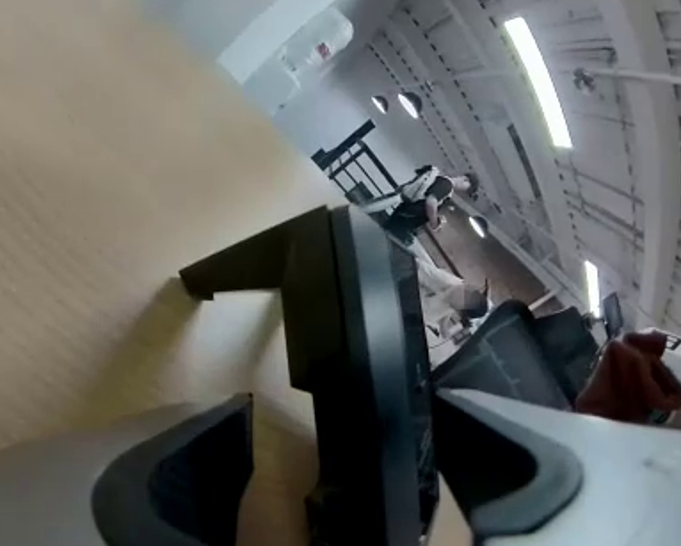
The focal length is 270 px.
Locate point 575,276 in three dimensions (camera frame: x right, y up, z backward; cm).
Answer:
(471.8, -9.9, -442.0)

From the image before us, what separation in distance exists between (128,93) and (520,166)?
5146mm

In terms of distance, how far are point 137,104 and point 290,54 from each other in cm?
168.1

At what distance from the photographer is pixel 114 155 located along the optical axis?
14.1cm

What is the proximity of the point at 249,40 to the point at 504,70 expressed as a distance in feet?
10.718

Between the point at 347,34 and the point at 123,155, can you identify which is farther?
the point at 347,34

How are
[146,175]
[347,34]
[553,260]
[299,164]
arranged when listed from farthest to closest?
[553,260] > [347,34] > [299,164] > [146,175]

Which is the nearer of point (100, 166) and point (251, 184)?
point (100, 166)

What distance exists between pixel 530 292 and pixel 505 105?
12.838 ft

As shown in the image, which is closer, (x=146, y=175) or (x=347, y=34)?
(x=146, y=175)

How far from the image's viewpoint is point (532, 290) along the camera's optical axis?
201.65 inches

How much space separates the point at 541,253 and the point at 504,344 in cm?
615.5

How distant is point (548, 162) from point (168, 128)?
4.709 metres

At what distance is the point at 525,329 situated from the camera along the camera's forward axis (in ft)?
2.345

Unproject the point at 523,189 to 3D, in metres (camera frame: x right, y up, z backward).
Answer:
(3.375, 1.522, -4.276)

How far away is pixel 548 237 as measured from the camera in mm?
4505

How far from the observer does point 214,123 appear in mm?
316

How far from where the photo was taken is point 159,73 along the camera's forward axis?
25.5 cm

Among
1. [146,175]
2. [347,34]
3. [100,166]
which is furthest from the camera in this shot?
[347,34]

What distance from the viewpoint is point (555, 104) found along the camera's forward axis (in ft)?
5.426

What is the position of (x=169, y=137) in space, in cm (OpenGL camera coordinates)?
(-16.0, 12.7, -21.0)

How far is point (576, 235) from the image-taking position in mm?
3897

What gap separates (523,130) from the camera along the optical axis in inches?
121.16
